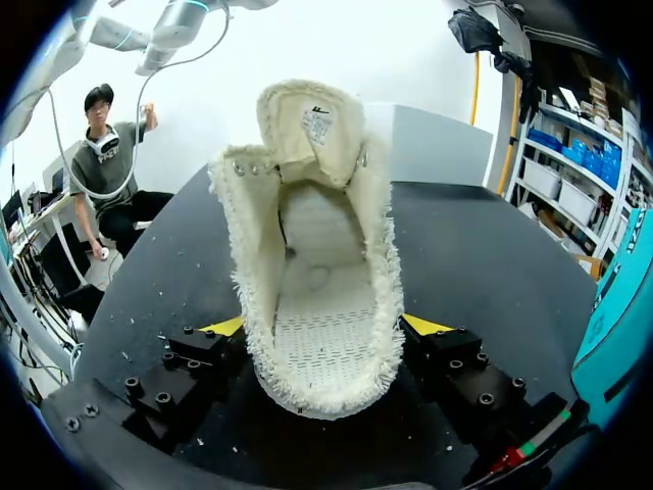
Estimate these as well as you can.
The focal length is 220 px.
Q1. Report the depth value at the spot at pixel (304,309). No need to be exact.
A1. 12 cm.

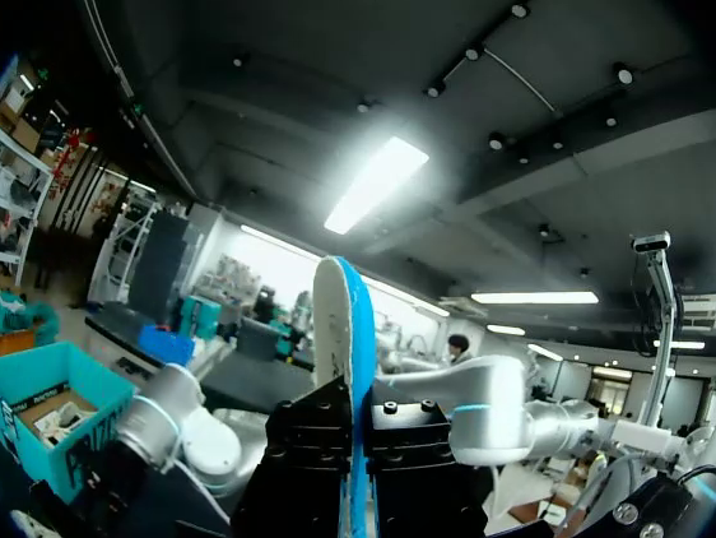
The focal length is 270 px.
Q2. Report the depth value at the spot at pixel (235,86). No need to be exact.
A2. 227 cm.

